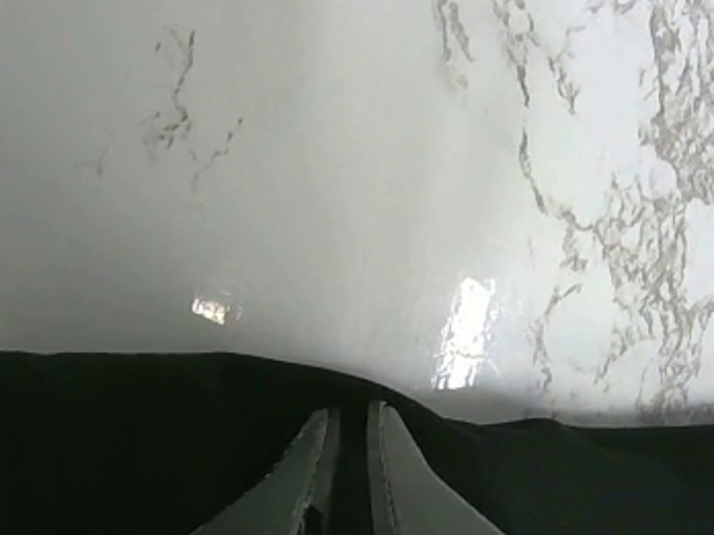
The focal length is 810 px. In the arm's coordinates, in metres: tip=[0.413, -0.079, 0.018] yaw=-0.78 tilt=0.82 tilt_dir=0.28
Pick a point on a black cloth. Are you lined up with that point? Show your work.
Black cloth: at (66, 454)
Spot straight below the gripper: (345, 427)
Gap right in the image: about -0.049 m
Gap up in the image: about 0.005 m, after correcting for the viewing angle (in raw pixels, the point is below the landing spot)
Image right, in the arm's axes = (cos(yaw), sin(yaw)) = (cos(-0.78), sin(-0.78)) = (0.711, -0.703)
Image up, in the arm's axes = (-sin(yaw), cos(yaw)) = (0.703, 0.711)
Move = gap right * image right + gap up * image up = -0.049 * (0.711, -0.703) + 0.005 * (0.703, 0.711) = (-0.031, 0.038) m
Goal = tip + move = (0.413, -0.079) + (-0.031, 0.038) = (0.382, -0.041) m
Length of the move = sqrt((-0.031)^2 + 0.038^2) = 0.049 m
Lined up (within 0.02 m)? 0.049 >= 0.02, so no
